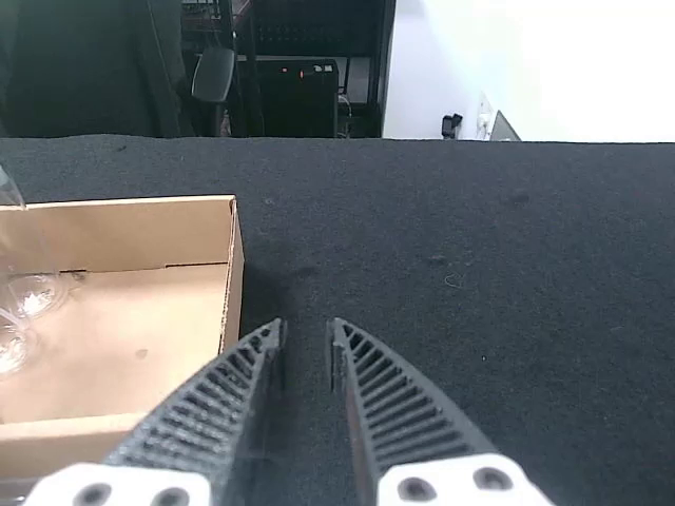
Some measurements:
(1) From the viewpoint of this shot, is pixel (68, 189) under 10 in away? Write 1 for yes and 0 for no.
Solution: 0
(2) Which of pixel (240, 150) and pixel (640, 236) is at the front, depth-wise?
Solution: Pixel (640, 236) is in front.
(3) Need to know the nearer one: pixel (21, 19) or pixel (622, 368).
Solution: pixel (622, 368)
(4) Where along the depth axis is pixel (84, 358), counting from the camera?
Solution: Looks like 10.2 in.
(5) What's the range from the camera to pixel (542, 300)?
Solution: Approximately 11.3 in.
